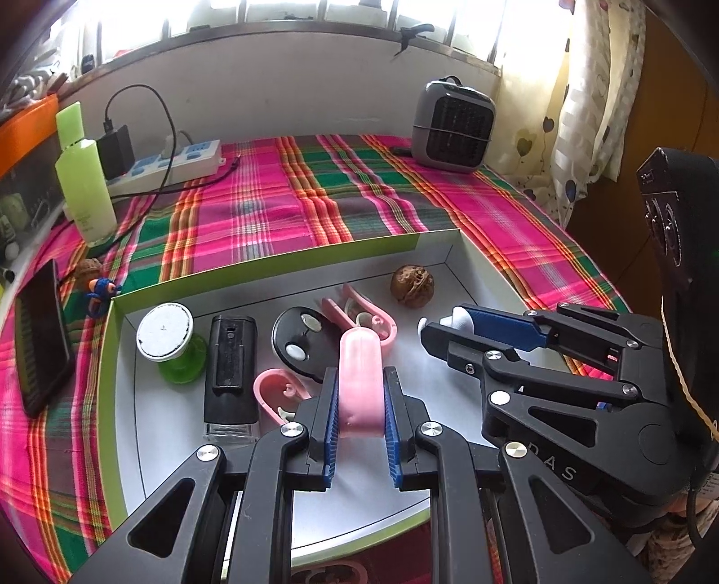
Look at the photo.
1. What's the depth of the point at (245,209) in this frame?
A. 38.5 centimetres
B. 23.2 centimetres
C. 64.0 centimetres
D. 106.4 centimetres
B.
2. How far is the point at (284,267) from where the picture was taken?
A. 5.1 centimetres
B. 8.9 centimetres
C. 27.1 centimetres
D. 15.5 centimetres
D.
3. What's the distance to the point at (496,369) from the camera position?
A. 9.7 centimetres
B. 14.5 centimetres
A.
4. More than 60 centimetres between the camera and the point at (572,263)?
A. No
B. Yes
A.
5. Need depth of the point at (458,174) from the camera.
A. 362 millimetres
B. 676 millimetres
A.
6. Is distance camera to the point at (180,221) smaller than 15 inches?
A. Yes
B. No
A.
